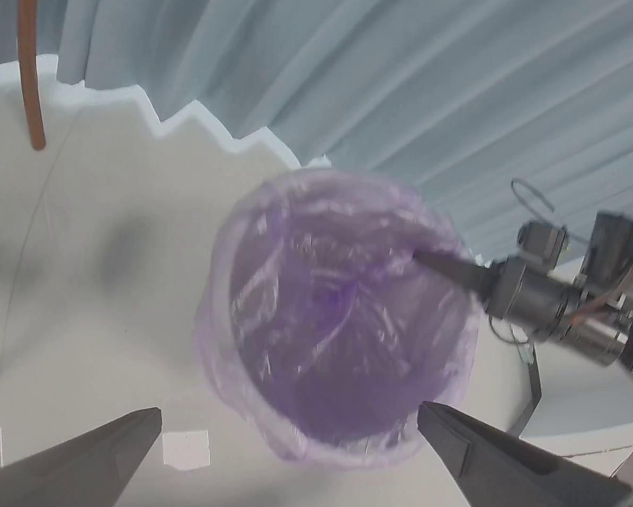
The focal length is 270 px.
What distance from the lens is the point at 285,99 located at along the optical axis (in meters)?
0.651

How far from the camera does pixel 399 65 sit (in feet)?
1.748

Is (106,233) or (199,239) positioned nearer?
(106,233)

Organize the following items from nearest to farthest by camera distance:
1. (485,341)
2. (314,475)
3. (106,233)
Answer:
(106,233), (314,475), (485,341)

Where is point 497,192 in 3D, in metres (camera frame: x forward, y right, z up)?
(1.020, 0.739, 0.255)

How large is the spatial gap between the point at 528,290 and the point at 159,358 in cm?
48.5

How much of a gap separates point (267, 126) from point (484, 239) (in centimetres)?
129.0

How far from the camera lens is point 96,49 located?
364mm

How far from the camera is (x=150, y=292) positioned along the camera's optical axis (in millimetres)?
408

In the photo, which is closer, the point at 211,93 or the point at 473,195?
the point at 211,93

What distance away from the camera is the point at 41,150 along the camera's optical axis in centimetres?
35.1

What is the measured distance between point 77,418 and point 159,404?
0.416ft

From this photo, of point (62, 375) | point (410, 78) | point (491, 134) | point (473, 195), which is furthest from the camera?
point (473, 195)

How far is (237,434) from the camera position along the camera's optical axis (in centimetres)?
39.8

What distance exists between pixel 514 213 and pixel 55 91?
1698mm

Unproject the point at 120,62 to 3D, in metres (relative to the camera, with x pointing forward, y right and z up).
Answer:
(0.424, -0.393, 0.412)

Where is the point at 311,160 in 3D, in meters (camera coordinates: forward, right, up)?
(0.785, -0.011, 0.268)

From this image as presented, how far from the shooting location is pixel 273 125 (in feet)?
2.417

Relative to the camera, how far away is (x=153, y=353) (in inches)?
14.68

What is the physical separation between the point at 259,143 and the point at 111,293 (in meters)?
0.555

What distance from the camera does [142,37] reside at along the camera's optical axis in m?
0.411

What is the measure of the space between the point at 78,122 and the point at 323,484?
35.87 inches

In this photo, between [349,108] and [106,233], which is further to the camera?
[349,108]
